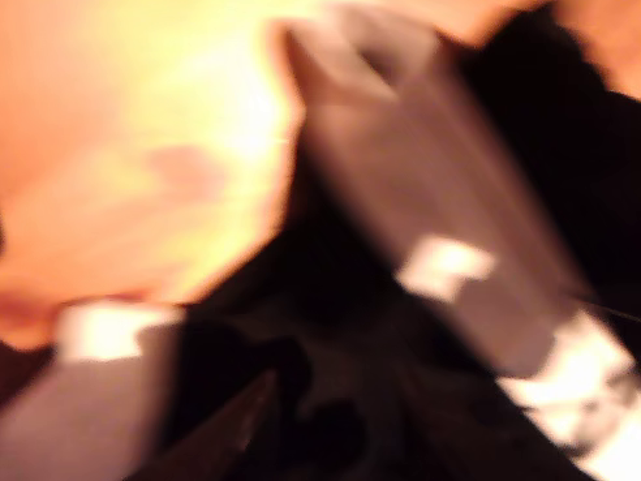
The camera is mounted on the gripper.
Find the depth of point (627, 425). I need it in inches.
It's 9.0in away.

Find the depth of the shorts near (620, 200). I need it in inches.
It's 9.0in away.

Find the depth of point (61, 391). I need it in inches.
It's 7.0in away.

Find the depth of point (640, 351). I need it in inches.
It's 9.2in away.

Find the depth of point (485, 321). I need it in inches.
It's 8.3in away.

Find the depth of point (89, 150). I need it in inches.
It's 6.9in away.

